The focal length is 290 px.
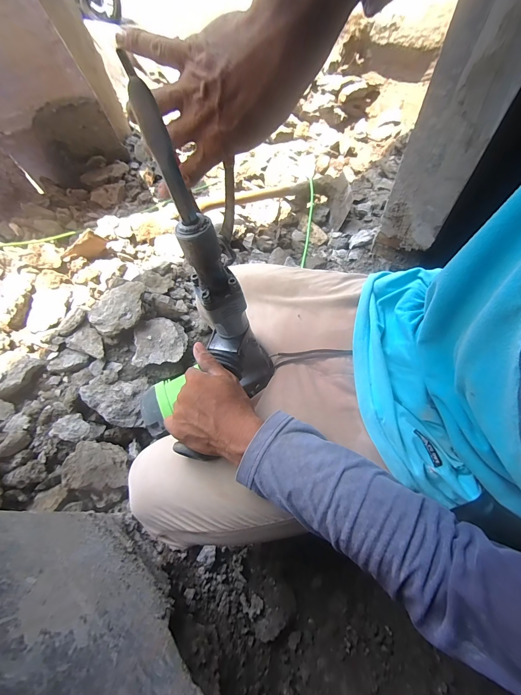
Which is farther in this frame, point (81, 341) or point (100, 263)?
point (100, 263)

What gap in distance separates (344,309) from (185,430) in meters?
0.30

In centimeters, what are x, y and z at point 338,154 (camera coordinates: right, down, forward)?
(32.5, -80.8, 123.2)

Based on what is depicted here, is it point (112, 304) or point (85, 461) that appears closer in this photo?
point (85, 461)

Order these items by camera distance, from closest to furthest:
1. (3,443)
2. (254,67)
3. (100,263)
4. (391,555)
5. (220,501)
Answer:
(254,67) < (391,555) < (220,501) < (3,443) < (100,263)

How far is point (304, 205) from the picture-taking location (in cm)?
105.8

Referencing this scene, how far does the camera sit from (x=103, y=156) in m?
1.29

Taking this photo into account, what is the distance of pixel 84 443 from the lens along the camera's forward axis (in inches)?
21.81

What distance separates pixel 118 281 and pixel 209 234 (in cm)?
46.9

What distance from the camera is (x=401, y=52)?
1.47 meters

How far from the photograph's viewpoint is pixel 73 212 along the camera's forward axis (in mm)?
1126

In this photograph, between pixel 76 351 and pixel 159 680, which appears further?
pixel 76 351

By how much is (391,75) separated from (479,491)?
82.77 inches

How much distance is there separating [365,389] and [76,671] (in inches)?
15.64

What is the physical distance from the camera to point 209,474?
0.37m

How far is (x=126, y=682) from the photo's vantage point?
270 mm

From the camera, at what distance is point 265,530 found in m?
0.36

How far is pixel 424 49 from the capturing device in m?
1.45

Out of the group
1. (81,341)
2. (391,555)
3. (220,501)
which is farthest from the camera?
(81,341)

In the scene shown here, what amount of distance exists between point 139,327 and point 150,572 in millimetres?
456

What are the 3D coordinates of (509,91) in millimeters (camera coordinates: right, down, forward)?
(393, -405, 464)

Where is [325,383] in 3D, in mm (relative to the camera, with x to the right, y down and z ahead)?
(98, 54, 441)

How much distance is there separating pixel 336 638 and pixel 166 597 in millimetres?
312
